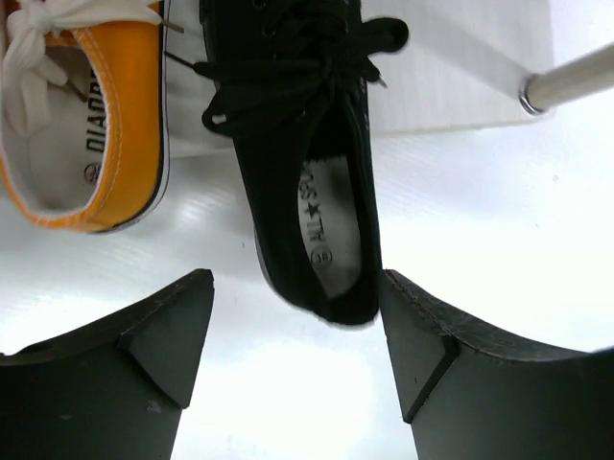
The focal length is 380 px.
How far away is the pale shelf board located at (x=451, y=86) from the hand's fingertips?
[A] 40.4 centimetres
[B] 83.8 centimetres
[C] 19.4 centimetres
C
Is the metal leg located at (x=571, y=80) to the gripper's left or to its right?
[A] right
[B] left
A
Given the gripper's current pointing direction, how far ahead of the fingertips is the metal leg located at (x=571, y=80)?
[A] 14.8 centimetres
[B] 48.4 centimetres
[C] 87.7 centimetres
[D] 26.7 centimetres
A
